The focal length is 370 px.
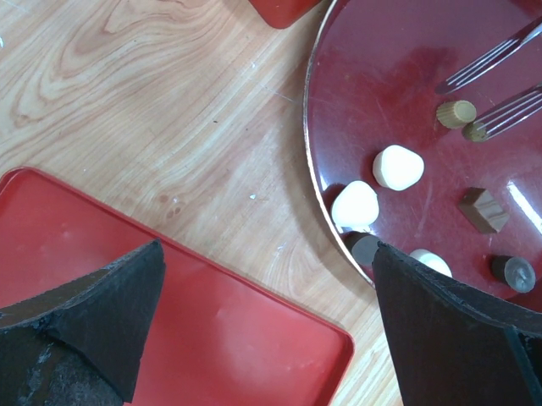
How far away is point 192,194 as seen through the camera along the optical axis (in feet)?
0.784

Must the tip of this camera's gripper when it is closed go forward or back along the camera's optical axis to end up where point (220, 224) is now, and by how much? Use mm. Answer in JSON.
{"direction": "forward", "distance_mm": 94}

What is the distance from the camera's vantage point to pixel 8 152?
0.693 feet

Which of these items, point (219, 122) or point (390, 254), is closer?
point (390, 254)

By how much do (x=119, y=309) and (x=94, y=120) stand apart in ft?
0.518

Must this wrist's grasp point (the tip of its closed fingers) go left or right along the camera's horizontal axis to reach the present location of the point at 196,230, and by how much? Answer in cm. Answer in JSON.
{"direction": "left", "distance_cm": 4.8}

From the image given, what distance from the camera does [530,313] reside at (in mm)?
82

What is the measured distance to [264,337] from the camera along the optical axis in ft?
0.820

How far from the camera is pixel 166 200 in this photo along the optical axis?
23.5 cm

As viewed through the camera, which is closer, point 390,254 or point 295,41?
point 390,254

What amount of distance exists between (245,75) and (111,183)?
0.112m

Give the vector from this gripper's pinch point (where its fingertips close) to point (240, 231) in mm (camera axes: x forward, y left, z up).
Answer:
(98, 20, 0)

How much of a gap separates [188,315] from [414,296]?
16.8 centimetres

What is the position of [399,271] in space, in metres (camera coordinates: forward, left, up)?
(0.120, -0.042, -0.023)

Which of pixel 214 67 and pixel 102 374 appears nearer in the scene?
pixel 102 374

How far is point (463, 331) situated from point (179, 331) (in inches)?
7.62

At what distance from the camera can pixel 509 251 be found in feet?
0.987

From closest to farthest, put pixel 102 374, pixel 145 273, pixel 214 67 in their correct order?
pixel 102 374
pixel 145 273
pixel 214 67

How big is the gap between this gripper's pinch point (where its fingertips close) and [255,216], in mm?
101

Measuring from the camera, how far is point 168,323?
0.234 m

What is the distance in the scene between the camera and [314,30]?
0.261 m

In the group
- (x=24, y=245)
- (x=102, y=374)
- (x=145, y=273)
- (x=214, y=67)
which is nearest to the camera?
(x=102, y=374)

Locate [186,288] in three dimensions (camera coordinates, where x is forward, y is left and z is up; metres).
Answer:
(0.237, 0.055, -0.056)

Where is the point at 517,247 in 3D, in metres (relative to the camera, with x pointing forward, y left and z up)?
(0.303, -0.207, -0.037)

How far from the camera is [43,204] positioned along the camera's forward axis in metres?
0.215

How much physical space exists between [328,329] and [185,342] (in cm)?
10.0

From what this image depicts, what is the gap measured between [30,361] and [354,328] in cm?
23.7
